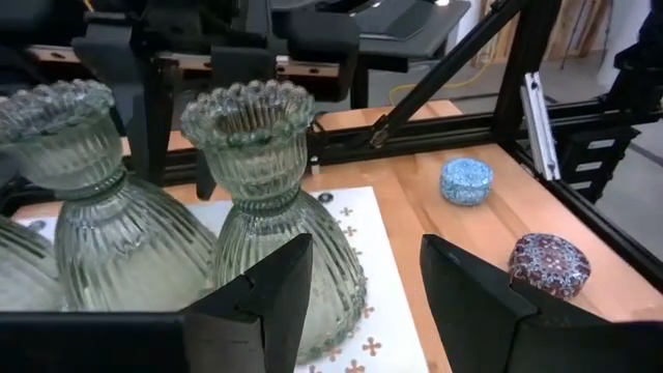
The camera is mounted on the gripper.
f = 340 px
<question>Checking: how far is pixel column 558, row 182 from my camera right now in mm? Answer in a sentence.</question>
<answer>The depth is 455 mm.</answer>
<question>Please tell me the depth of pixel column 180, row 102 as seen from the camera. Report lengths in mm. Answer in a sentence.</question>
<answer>It's roughly 199 mm from the lens.</answer>
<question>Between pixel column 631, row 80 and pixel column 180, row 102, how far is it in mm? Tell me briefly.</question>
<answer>Around 693 mm.</answer>
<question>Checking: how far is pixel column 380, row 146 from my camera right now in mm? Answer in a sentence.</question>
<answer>That's 515 mm.</answer>
